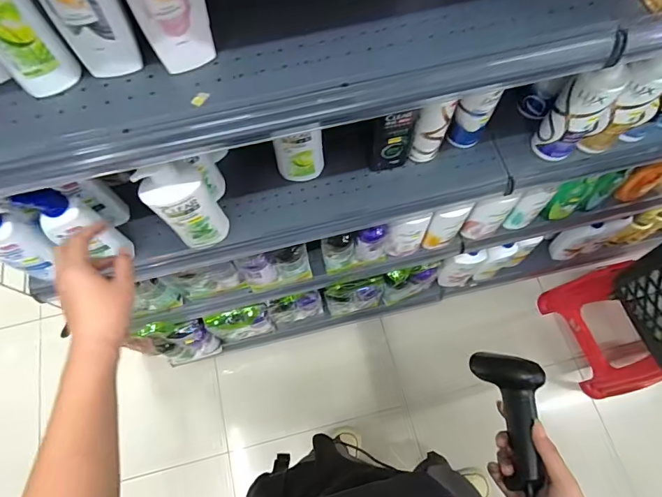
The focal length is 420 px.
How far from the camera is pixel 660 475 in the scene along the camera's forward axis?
1.273m

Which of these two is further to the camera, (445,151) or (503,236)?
(503,236)

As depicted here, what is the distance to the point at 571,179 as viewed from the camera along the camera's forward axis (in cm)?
91.3

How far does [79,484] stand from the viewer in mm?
369

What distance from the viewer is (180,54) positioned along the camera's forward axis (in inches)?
17.65

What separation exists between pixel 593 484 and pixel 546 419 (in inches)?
8.85

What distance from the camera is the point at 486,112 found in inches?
28.17

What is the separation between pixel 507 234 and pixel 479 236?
0.389 feet

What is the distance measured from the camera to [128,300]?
46.4 cm

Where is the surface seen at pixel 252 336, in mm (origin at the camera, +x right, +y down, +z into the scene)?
(-239, 267, 1274)

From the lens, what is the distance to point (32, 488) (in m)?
0.353

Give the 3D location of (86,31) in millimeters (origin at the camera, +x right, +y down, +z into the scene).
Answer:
(-245, -217, 419)

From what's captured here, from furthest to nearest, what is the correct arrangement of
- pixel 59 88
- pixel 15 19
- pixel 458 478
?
1. pixel 458 478
2. pixel 59 88
3. pixel 15 19

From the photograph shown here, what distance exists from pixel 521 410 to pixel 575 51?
425mm

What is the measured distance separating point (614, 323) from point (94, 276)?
5.499 ft

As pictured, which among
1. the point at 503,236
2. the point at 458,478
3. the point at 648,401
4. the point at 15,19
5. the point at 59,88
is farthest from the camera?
the point at 648,401

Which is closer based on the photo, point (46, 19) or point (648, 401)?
point (46, 19)

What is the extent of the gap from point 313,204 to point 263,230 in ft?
0.373

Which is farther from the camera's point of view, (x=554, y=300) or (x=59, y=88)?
(x=554, y=300)

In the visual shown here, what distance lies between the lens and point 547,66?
513 mm

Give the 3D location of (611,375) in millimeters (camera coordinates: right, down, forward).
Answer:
(840, 380, 1255)

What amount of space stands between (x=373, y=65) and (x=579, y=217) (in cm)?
88.3

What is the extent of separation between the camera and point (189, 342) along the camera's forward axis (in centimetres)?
115.8
